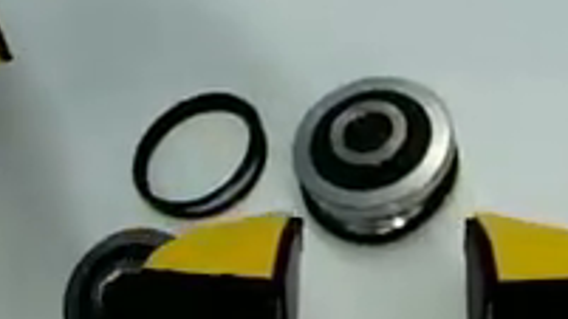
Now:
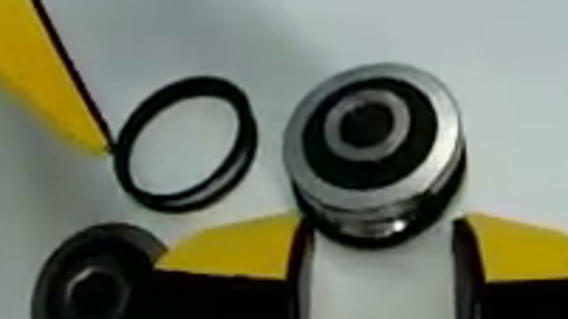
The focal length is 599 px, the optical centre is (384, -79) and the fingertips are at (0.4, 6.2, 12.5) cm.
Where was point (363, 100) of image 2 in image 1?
[364, 110]
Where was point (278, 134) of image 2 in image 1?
[287, 143]
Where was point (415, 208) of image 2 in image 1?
[413, 206]
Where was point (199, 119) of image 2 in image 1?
[212, 132]
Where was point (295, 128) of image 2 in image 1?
[302, 137]
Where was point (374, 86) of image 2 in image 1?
[374, 97]
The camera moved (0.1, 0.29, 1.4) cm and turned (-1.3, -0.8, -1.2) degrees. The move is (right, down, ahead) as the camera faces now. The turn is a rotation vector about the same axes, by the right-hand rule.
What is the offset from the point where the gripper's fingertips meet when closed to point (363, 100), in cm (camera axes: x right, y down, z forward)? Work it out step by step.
Same point in image 1: (364, 110)
Lens distortion: small
With the camera's turn undone = (364, 110) rotated by (1.3, 0.8, 1.2) degrees = (369, 95)
Disparity in x = 369 - 363 = 6 px, too small to triangulate
Depth ≈ 13.4 cm
Right of the camera = (x - centre x) × depth / focal length = (363 - 384) × 13.4 / 599 = -0.5 cm
Down from the camera = (y - centre y) × depth / focal length = (100 - (-79)) × 13.4 / 599 = 4.0 cm
From the fingertips = (right, down, depth) - fingertips = (-0.5, 4.0, 13.4) - (0.4, 6.2, 12.5) = (-0.9, -2.2, 0.9) cm
Would closing now pinch that exact spot? no
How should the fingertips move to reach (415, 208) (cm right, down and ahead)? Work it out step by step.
Same point in image 1: (413, 206)
Lens distortion: too large to triangulate
Depth ≈ 11.7 cm
Right of the camera ≈ 0.7 cm
Down from the camera ≈ 6.1 cm
From the fingertips = (right, down, depth) - fingertips = (0.7, 6.1, 11.7) - (0.4, 6.2, 12.5) = (0.3, -0.1, -0.8) cm
Would closing now pinch that exact spot? yes
